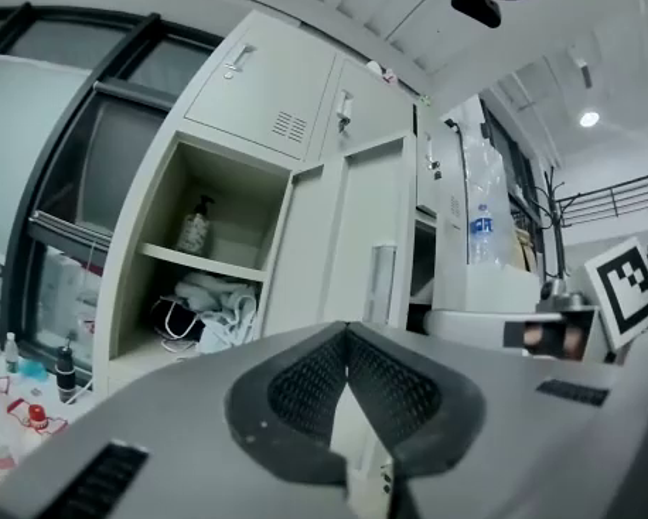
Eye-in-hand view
Prompt: What's the depth of the door located at (350, 228) in this frame (metres)? Number only.
Response: 0.281

Prompt: Find the difference in distance from the camera, the surface at (498, 224) versus the surface at (347, 130). Measure in metres. Number only.
Response: 0.259

Prompt: Out of the surface at (353, 95) and the surface at (435, 328), which is closer in?
Response: surface at (435, 328)

Prompt: Give me the depth of the surface at (487, 137). Measure in metres. Number only.
Response: 1.801

Prompt: Give me the depth of the surface at (263, 333). Measure in metres. Number only.
Response: 0.371

Prompt: how far away is the surface at (377, 168) from the camera in this shot
Measure in metres. Number only.
Response: 0.268

